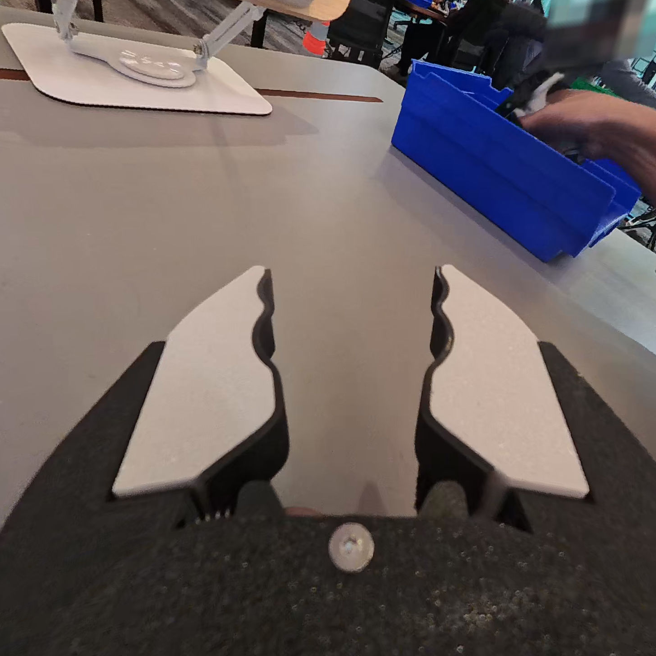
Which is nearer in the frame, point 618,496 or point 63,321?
point 618,496

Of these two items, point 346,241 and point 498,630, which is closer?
point 498,630

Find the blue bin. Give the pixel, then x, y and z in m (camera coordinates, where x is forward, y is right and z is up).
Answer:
[487, 161], at (0.389, 0.184, 0.194)

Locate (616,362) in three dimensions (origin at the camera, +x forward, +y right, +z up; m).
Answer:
(0.310, 0.260, -0.029)

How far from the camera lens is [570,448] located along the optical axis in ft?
0.213

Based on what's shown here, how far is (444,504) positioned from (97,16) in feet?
6.839

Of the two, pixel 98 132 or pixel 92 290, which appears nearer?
pixel 92 290

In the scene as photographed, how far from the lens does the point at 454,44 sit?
9.403ft

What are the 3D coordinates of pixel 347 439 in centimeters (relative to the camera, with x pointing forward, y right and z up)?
(19.5, 1.1, -5.6)

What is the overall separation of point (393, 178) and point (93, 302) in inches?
13.21

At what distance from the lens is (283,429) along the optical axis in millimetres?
79

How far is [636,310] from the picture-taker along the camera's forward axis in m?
0.388

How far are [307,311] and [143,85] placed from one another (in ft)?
1.043

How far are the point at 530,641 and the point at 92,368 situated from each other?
191 mm

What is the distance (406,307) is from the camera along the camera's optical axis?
0.898 ft

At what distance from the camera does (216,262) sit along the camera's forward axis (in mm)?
246

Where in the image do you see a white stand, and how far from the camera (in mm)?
(134,72), 365 mm

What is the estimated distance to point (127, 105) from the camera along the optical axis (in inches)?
13.00

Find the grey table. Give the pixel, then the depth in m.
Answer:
(158, 212), 0.259 m

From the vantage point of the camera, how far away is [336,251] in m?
0.292
